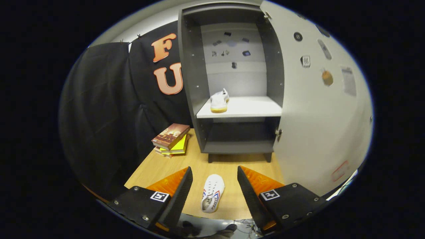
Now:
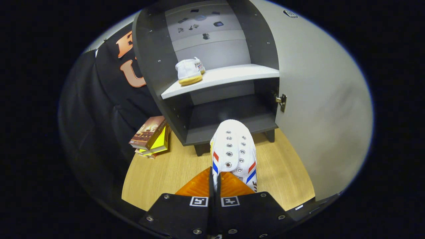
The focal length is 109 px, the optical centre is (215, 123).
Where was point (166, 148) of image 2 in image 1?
[183, 151]
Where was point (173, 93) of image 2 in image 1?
[205, 116]
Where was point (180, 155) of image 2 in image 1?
[193, 159]
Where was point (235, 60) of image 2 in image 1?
[254, 91]
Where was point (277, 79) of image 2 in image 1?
[279, 117]
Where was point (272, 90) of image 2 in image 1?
[276, 123]
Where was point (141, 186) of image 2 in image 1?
[152, 178]
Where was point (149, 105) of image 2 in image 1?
[174, 112]
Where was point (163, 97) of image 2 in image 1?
[197, 116]
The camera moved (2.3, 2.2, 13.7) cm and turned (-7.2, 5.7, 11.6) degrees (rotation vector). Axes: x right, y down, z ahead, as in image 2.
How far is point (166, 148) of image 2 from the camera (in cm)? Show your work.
Same point in image 1: (183, 151)
Lens distortion: too large to triangulate
Depth by eye ≈ 47.7 cm
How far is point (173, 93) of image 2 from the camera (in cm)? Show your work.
Same point in image 1: (205, 116)
Lens distortion: too large to triangulate
Depth by eye ≈ 25.7 cm
